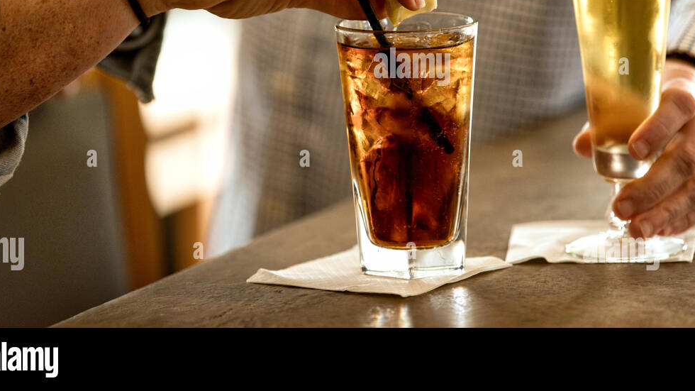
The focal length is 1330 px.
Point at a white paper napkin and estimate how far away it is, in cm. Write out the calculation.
Pixel: (360, 281)
Edges: (246, 281), (510, 265)
Size in pixels = sqrt((510 - 246)**2 + (281 - 265)**2) = 264 px
True size ~ 14.9 cm
Distance from the camera = focal length * true size / size in pixels = 1330 * 14.9 / 264 = 75.1 cm
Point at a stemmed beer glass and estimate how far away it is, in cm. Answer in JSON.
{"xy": [620, 21], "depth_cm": 76.7}
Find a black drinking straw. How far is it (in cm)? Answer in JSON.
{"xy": [374, 21], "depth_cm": 72.7}
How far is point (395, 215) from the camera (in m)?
0.728
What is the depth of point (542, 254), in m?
0.782
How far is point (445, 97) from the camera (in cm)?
72.1
